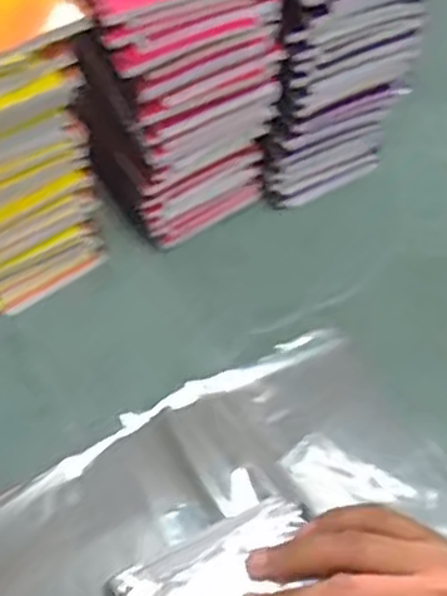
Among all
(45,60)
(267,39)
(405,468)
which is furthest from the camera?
(405,468)

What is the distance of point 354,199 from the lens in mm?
609

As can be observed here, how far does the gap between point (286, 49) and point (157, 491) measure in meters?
0.28

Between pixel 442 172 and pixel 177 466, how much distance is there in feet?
1.02

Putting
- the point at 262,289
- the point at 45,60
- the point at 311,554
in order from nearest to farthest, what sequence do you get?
the point at 311,554 < the point at 45,60 < the point at 262,289

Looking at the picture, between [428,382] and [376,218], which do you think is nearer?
[428,382]

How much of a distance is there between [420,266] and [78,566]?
1.029ft

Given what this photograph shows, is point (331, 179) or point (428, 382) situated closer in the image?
point (428, 382)

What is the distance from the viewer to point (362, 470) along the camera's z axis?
1.644 feet

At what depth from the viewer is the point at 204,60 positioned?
44.0 cm

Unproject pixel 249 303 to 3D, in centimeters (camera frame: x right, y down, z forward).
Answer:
(1.8, 0.4, 56.5)

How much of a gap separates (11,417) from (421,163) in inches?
14.22

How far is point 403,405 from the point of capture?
531 millimetres

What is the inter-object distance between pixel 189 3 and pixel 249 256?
22.6 centimetres

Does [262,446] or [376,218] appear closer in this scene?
[262,446]

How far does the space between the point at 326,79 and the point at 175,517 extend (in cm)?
28.8

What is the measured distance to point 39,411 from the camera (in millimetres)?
518

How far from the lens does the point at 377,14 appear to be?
0.48m

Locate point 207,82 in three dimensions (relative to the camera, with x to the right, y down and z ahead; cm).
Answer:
(-1.0, -12.6, 46.1)

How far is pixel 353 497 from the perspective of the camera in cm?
49.3

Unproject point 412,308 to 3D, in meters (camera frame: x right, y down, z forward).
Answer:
(0.133, 0.007, 0.571)

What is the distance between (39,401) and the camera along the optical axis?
0.52 metres

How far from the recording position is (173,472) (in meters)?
0.49
